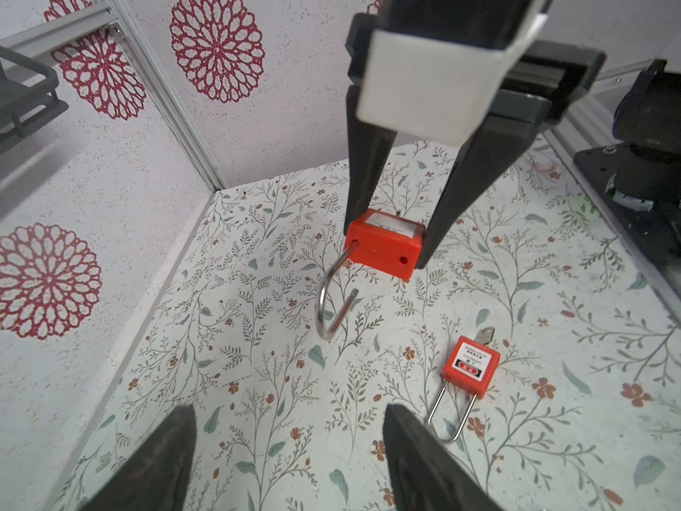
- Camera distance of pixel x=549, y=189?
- Somewhere near 48 cm.
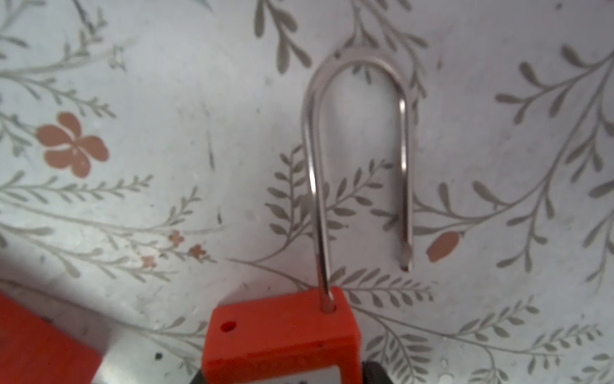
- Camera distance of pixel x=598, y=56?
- Somewhere near 8 cm.
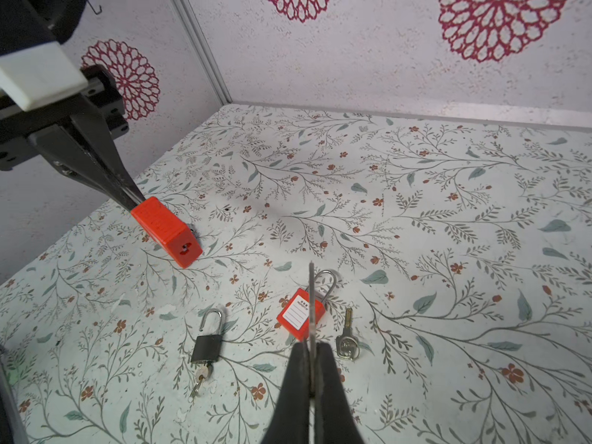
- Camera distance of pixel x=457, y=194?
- Somewhere near 35 cm.
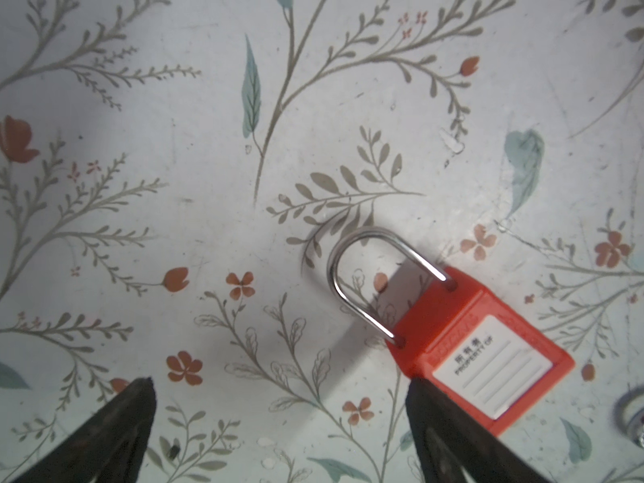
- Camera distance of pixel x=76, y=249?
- Somewhere near 9 cm.
